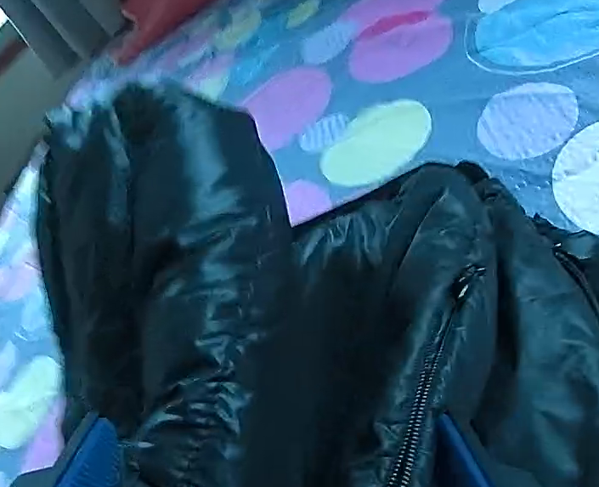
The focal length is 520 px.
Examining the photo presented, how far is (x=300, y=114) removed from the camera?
1.701ft

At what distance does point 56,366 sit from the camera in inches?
18.06

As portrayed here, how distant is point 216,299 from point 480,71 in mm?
343

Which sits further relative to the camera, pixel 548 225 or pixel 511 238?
pixel 548 225

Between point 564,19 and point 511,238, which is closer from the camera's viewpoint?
point 511,238

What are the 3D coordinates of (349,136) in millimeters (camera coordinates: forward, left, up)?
(441, -43, 92)

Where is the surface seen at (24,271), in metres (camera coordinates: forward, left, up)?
(0.700, 0.409, -0.035)

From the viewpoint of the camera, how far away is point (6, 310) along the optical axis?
0.646 meters

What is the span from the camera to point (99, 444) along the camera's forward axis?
3.63 inches

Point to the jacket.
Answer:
[276,335]

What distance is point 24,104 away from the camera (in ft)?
6.345

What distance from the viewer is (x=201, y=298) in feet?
0.458

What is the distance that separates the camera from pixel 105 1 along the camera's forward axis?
1.591 metres

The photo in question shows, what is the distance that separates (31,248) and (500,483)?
0.822 m

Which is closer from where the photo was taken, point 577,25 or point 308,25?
point 577,25

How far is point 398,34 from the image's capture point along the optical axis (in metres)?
0.513

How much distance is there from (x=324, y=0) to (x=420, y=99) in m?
0.395

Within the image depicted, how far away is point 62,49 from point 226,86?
4.393ft
